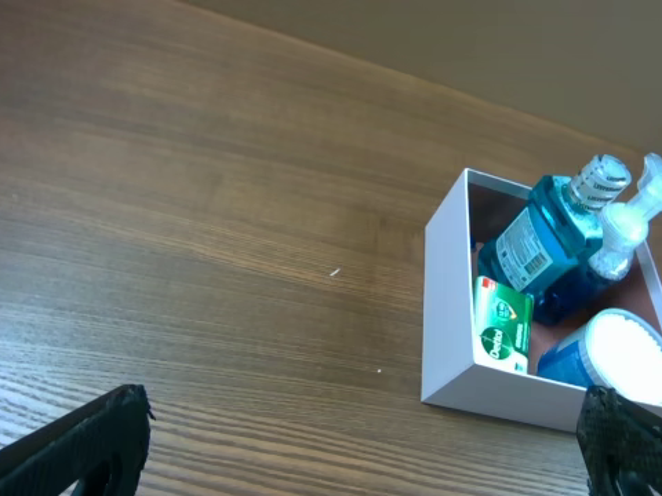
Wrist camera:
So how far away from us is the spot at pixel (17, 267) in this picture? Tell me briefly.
Measured from the camera, the spot at pixel (17, 267) is 35.2 cm away.
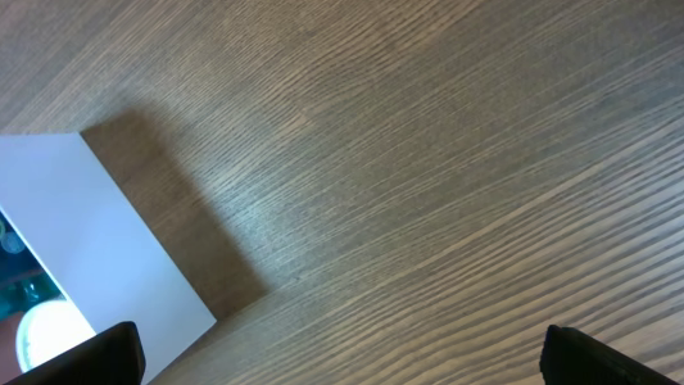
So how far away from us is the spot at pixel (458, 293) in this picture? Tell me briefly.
Measured from the camera, the spot at pixel (458, 293) is 28.3 cm away.
